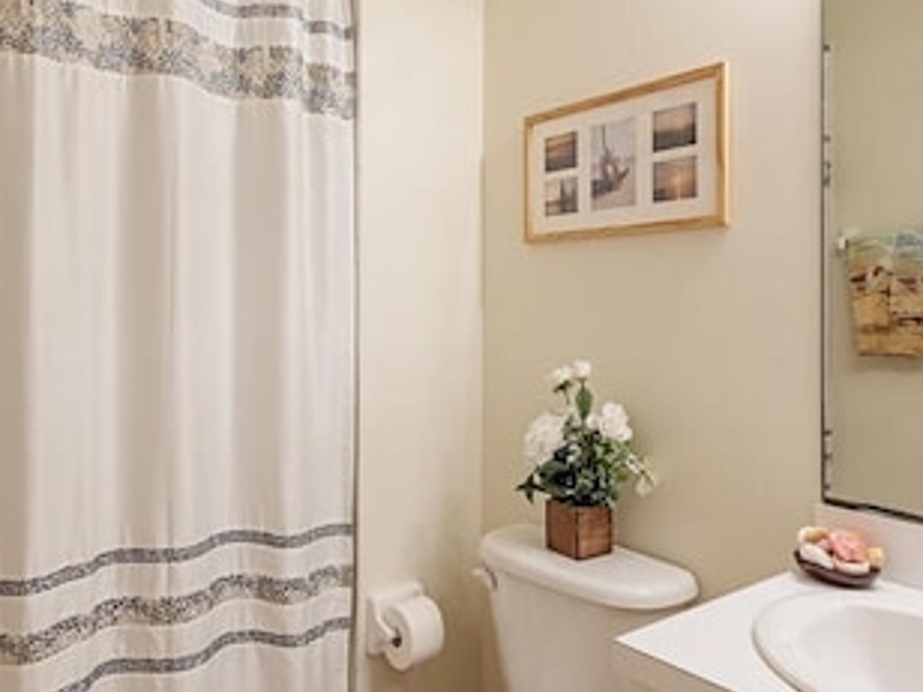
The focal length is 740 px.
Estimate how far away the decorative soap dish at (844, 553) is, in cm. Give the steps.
Edge pixels: (793, 549), (882, 566)
Actual span ≈ 13.4 cm
Apparent span = √((882 − 793)² + (566 − 549)²) = 91 px
Depth = focal length × actual span ÷ apparent span = 740 × 13.4 ÷ 91 = 109.0 cm
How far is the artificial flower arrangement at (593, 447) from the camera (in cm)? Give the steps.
Edge pixels: (584, 360), (584, 560)
Actual span ≈ 37.4 cm
Apparent span = 560 − 360 = 200 px
Depth = focal length × actual span ÷ apparent span = 740 × 37.4 ÷ 200 = 138.4 cm
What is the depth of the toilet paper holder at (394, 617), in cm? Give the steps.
Edge pixels: (400, 581), (399, 665)
Actual span ≈ 17.9 cm
Apparent span = √((400 − 399)² + (665 − 581)²) = 84 px
Depth = focal length × actual span ÷ apparent span = 740 × 17.9 ÷ 84 = 157.7 cm
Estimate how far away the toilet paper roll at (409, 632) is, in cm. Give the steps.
Edge pixels: (412, 595), (412, 668)
Actual span ≈ 15.2 cm
Apparent span = 668 − 595 = 73 px
Depth = focal length × actual span ÷ apparent span = 740 × 15.2 ÷ 73 = 154.1 cm
